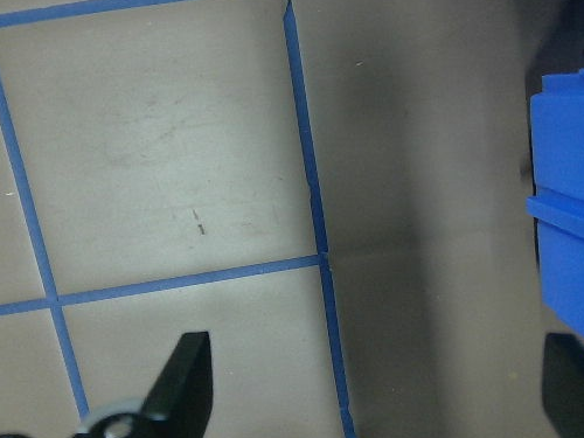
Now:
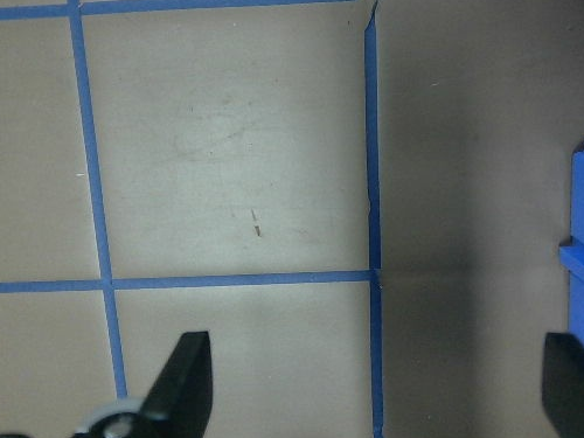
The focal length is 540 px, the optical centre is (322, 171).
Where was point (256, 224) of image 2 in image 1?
[199, 223]
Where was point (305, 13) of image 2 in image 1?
[221, 5]
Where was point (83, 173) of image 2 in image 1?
[12, 192]
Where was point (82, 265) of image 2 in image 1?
[24, 286]
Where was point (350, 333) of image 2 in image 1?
[307, 318]
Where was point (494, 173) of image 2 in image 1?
[427, 145]
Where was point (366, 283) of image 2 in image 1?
[316, 267]
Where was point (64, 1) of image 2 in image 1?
out of view
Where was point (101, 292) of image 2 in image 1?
[47, 311]
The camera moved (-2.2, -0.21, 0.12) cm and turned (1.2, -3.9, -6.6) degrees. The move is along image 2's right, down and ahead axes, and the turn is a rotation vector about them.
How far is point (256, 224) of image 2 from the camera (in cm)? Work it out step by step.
In image 1: (199, 223)
Lens distortion: small
Without the rotation = (199, 223) rotated by (-1.2, 3.9, 6.6) degrees = (231, 221)
Shift in x = 231 − 256 = -25 px
Pixels from centre = 231 − 322 = -91 px
Depth = (focal length × move right − pixels from centre × move ahead) / shift = (540 × (-2.2) − (-91) × 0.12) / (-25) = (-1188 − (-10.92)) / (-25) = -1177.08 / (-25) = 47.1 cm
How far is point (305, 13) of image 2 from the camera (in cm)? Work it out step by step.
In image 1: (221, 5)
Lens distortion: small
Without the rotation = (221, 5) rotated by (-1.2, 3.9, 6.6) degrees = (278, 11)
Shift in x = 278 − 305 = -27 px
Pixels from centre = 278 − 322 = -44 px
Depth = (focal length × move right − pixels from centre × move ahead) / shift = (540 × (-2.2) − (-44) × 0.12) / (-27) = (-1188 − (-5.28)) / (-27) = -1182.72 / (-27) = 43.8 cm
